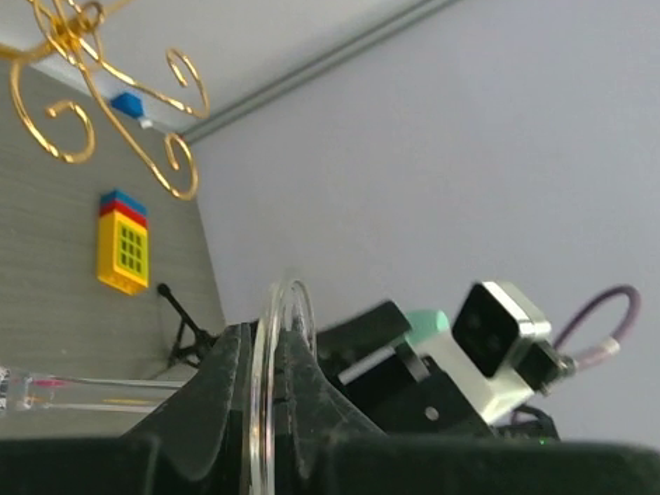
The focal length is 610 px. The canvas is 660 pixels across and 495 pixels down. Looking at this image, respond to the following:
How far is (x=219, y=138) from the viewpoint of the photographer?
3.756 ft

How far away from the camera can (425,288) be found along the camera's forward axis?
95.8 cm

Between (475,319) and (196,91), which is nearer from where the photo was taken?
(475,319)

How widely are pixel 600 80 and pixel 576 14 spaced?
11.1cm

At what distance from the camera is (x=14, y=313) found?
0.631 meters

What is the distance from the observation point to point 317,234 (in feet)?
3.397

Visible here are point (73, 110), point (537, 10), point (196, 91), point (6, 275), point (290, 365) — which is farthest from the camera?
point (196, 91)

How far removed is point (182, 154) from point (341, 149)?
0.300 meters

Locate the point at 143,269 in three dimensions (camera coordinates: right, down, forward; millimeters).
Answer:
(-260, 31, 823)

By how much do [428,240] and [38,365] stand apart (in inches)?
23.21

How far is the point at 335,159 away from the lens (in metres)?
1.044

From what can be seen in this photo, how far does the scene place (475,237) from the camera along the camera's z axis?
935mm

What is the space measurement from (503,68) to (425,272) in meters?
0.336

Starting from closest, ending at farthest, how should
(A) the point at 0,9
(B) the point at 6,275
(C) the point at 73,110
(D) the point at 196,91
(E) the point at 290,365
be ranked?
1. (E) the point at 290,365
2. (B) the point at 6,275
3. (A) the point at 0,9
4. (C) the point at 73,110
5. (D) the point at 196,91

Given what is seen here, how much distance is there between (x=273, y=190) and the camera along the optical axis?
108.1 centimetres

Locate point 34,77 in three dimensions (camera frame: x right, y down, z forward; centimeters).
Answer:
(-41.4, -23.8, 80.9)

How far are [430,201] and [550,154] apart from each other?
0.182 m

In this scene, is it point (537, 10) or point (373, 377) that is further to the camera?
point (537, 10)

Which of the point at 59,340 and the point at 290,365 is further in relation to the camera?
the point at 59,340

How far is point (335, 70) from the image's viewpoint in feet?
3.512

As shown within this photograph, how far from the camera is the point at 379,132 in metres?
1.022

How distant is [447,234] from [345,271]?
17.4 cm

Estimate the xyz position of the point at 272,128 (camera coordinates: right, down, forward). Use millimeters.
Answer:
(-107, -217, 1103)
